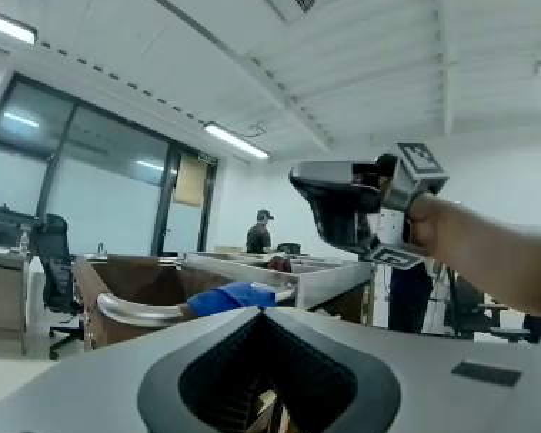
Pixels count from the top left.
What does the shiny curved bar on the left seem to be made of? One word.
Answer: Metal
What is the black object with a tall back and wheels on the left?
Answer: It is an office chair.
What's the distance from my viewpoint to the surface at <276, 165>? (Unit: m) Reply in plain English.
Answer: Maybe 4.35 m.
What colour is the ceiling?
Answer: White
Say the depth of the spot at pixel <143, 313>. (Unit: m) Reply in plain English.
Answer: About 0.21 m.
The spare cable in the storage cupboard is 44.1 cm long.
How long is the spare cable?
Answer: The spare cable is 44.1 cm long.
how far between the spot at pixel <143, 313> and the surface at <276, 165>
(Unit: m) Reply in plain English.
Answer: roughly 4.31 m
